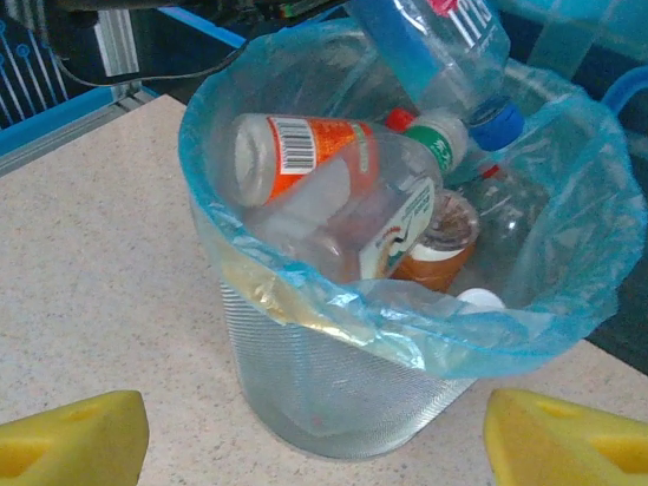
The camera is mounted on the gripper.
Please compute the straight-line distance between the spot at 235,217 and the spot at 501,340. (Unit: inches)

4.9 inches

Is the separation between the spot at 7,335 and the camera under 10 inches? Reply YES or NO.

NO

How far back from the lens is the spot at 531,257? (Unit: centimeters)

28.2 centimeters

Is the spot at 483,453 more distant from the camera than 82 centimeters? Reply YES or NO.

NO

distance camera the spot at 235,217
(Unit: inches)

8.2 inches

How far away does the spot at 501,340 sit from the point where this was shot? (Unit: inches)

7.3 inches

